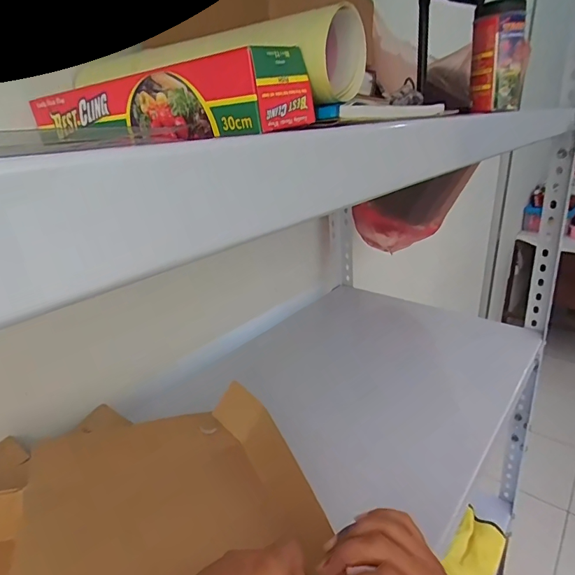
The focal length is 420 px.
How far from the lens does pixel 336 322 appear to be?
2.796 feet

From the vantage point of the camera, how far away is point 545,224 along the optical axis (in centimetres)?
63.4

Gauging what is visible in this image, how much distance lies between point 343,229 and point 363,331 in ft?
0.695

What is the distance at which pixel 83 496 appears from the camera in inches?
14.29

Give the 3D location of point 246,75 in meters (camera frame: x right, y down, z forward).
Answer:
(-0.025, -0.127, 0.254)

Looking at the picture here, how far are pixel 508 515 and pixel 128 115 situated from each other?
3.130ft

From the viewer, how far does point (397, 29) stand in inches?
26.89

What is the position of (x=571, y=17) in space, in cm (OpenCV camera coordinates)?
(39.9, -37.9, 59.4)

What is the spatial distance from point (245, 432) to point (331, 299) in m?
0.431

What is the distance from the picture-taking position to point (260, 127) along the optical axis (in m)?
0.263

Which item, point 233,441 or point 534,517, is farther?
point 534,517

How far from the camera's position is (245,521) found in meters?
0.384

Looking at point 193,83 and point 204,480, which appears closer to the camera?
point 193,83

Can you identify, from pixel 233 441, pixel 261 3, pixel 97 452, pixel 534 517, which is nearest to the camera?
pixel 261 3

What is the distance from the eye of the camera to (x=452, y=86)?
0.680 metres

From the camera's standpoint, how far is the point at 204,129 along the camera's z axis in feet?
0.962

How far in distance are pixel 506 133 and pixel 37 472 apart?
2.554ft

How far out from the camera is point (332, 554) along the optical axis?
0.278 meters

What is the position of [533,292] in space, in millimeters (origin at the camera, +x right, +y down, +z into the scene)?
(406, 8, 698)

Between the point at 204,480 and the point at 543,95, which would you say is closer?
the point at 204,480

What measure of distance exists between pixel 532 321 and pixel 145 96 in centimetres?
67.2

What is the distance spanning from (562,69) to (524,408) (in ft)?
1.823

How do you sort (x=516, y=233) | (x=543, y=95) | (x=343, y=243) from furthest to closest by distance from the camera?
(x=516, y=233)
(x=343, y=243)
(x=543, y=95)
